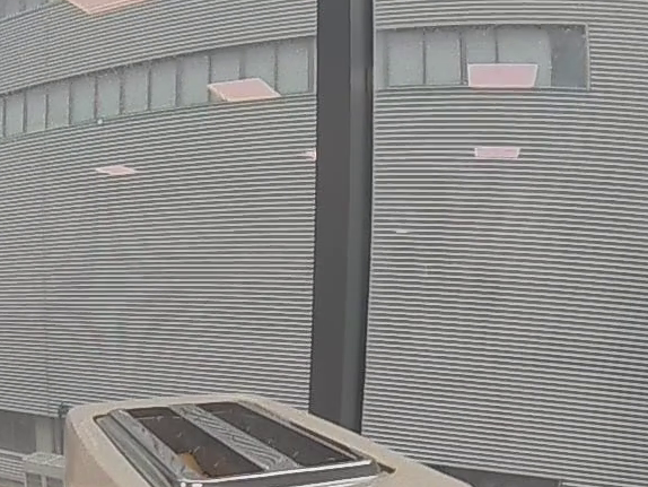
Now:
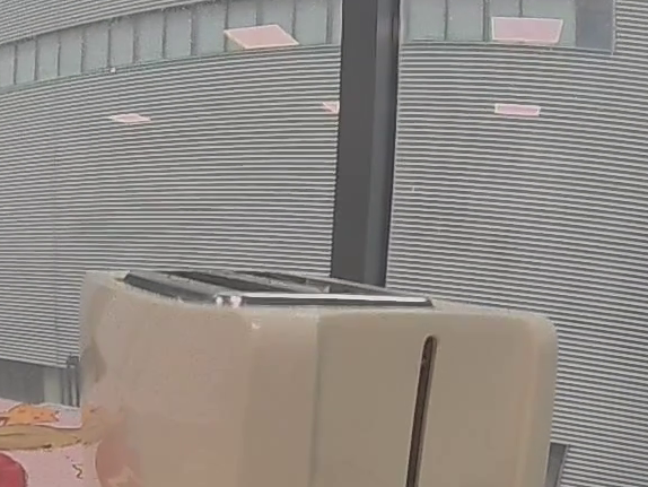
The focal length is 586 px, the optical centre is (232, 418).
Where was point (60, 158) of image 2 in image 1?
[49, 212]
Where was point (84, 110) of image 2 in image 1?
[70, 163]
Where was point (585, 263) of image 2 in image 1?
[567, 303]
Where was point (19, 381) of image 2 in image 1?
[10, 430]
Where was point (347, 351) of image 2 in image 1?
out of view
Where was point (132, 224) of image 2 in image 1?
[122, 276]
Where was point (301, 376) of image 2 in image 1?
out of view
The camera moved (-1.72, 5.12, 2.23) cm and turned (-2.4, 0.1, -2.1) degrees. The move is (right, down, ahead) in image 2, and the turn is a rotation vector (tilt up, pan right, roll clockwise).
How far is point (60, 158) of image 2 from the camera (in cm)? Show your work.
In image 1: (49, 212)
Lens distortion: too large to triangulate
Depth by eye ~ 140.8 cm
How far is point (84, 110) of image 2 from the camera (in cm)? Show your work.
In image 1: (70, 163)
Lens distortion: too large to triangulate
Depth by eye ~ 134.0 cm
